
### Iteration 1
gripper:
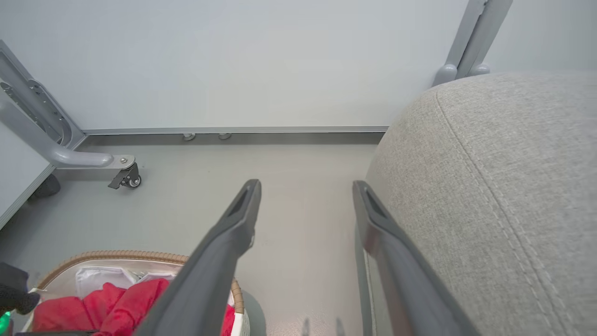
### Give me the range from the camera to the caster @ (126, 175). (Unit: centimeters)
54.7

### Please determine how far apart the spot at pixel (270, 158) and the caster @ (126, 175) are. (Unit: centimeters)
35.3

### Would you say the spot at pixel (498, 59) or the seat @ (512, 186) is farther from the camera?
spot at pixel (498, 59)


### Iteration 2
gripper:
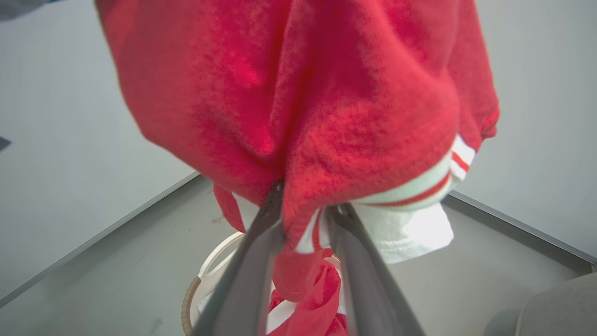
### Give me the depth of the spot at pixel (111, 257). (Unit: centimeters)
53.7

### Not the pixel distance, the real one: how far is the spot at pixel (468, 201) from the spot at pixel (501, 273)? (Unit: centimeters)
17.7

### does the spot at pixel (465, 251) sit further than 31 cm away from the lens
yes

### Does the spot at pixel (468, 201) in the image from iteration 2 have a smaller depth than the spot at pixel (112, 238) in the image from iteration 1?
no

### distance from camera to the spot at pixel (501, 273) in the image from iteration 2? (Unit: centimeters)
51.9

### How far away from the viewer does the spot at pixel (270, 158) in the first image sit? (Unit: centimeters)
63.3

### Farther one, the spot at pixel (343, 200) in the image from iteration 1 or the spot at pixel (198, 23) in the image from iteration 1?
spot at pixel (343, 200) in the image from iteration 1

